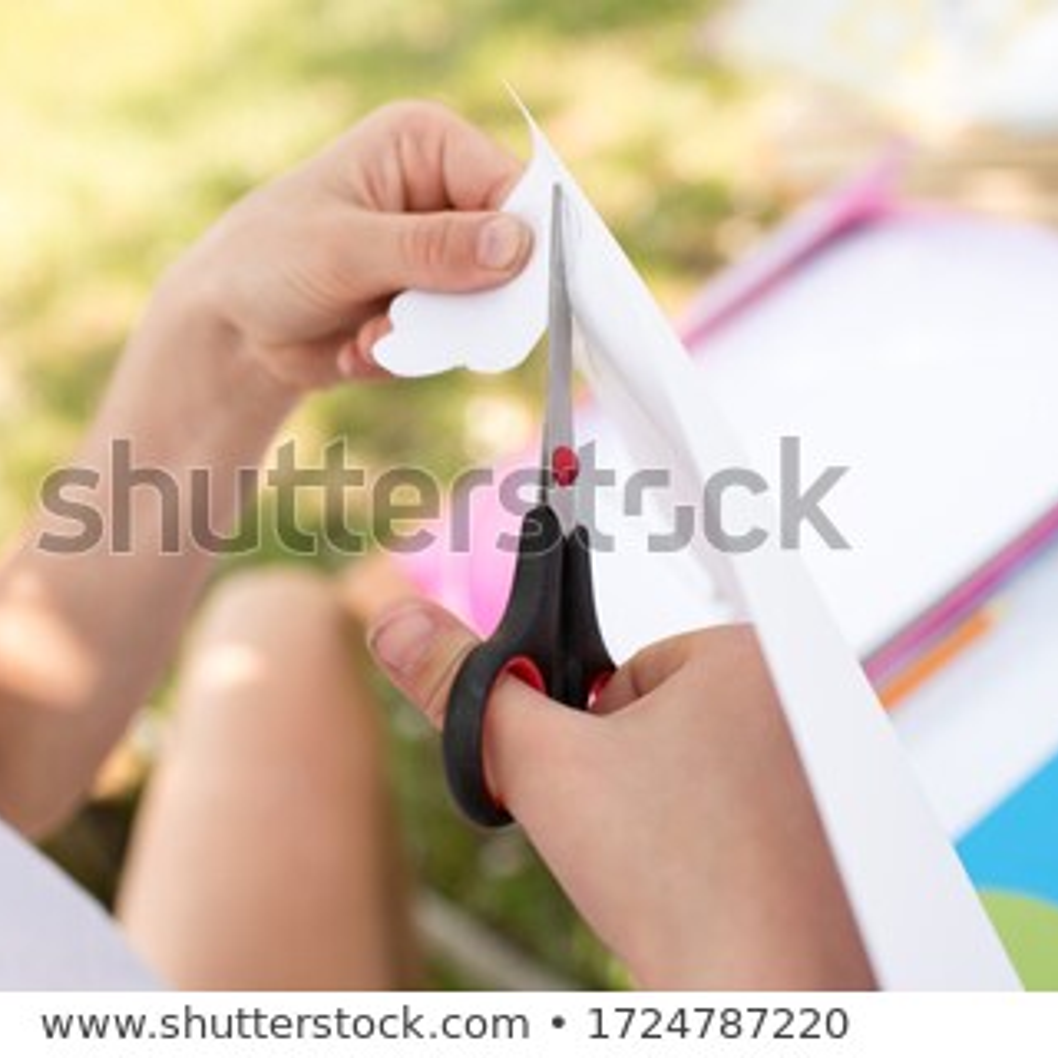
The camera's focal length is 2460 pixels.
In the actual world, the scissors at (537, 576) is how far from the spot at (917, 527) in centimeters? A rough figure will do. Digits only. 19
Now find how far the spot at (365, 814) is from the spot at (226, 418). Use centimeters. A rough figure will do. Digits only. 18
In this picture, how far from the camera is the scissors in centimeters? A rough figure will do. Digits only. 61
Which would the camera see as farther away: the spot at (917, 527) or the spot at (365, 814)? spot at (365, 814)
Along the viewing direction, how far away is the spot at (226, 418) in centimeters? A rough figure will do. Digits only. 78
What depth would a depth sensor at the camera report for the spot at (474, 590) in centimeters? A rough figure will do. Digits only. 80
